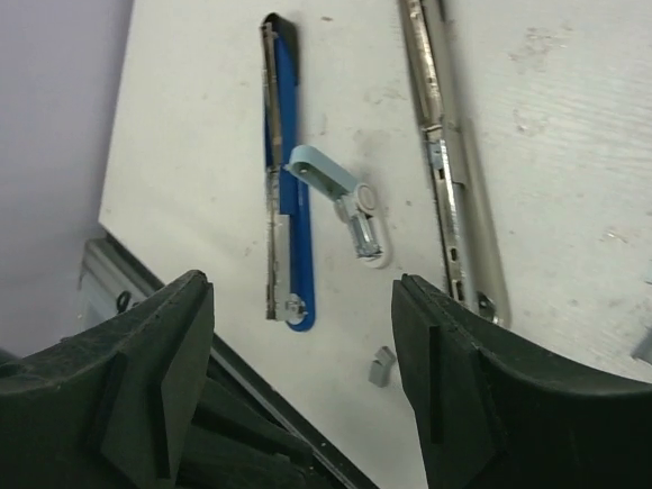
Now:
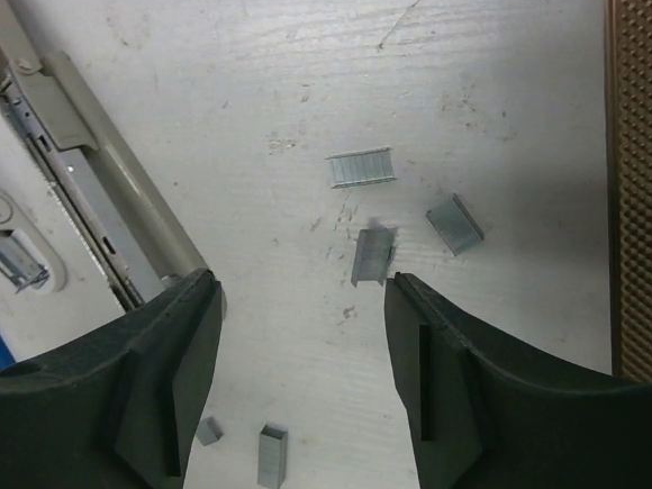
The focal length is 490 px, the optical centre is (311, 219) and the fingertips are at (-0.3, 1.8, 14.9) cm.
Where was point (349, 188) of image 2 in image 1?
out of view
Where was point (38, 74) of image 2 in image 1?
[454, 130]
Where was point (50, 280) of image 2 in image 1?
[379, 259]
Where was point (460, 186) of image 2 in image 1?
out of view
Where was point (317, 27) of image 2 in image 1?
out of view
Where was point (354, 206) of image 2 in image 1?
out of view
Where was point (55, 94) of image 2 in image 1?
[457, 145]
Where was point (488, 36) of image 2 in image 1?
out of view
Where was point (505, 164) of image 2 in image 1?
out of view
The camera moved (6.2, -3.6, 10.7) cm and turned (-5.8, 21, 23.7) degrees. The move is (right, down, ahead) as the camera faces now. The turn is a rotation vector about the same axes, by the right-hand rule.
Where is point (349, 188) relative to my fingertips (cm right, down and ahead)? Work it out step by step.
Match in image 1: out of view, so can't triangulate
Depth by eye ≈ 20.4 cm
Right of the camera = (x - centre x) · depth / focal length = (349 - 311) · 20.4 / 490 = 1.6 cm
Down from the camera = (y - centre y) · depth / focal length = (188 - 219) · 20.4 / 490 = -1.3 cm
Offset = (right, down, depth) - fingertips = (1.6, -1.3, 20.4) - (-0.3, 1.8, 14.9) = (1.9, -3.1, 5.5) cm
Between the fingers? no
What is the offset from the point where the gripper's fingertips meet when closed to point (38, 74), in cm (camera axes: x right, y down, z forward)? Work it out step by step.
Match in image 1: (454, 130)
Lens distortion: small
Corrected for the turn = (454, 130) rotated by (5.8, -21, -23.7) degrees = (219, 67)
Shift in x = 219 - 38 = 181 px
Pixels from centre = 219 - 311 = -92 px
Depth = (focal length · move right - pixels from centre · move ahead) / shift = (490 · 6.2 - (-92) · 10.7) / 181 = (3038 - (-984.4)) / 181 = 4022.4 / 181 = 22.2 cm
Right of the camera = (x - centre x) · depth / focal length = (38 - 311) · 22.2 / 490 = -12.4 cm
Down from the camera = (y - centre y) · depth / focal length = (74 - 219) · 22.2 / 490 = -6.6 cm
Offset = (right, down, depth) - fingertips = (-12.4, -6.6, 22.2) - (-0.3, 1.8, 14.9) = (-12.1, -8.4, 7.3) cm
Between the fingers? no
